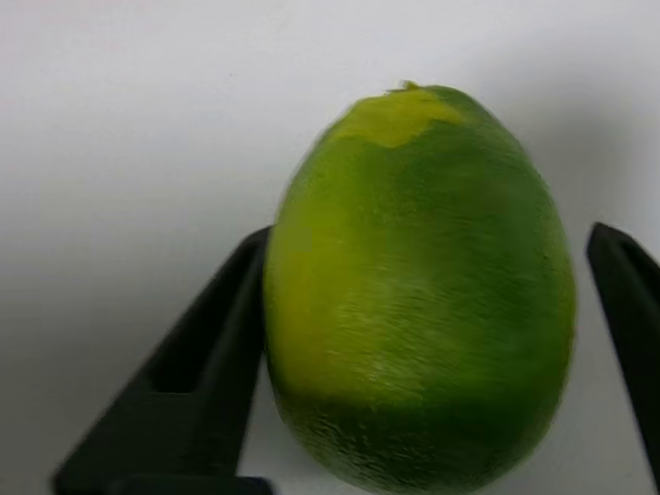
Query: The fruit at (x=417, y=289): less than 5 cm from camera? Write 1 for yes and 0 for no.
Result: 0
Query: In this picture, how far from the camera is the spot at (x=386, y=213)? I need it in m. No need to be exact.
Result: 0.08 m
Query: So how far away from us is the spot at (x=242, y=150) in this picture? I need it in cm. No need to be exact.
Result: 16 cm
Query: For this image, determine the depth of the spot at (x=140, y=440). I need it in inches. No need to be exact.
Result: 3 in
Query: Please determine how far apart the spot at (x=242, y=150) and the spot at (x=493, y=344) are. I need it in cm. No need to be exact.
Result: 11 cm
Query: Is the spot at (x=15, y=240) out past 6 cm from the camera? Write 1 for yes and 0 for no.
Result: 1
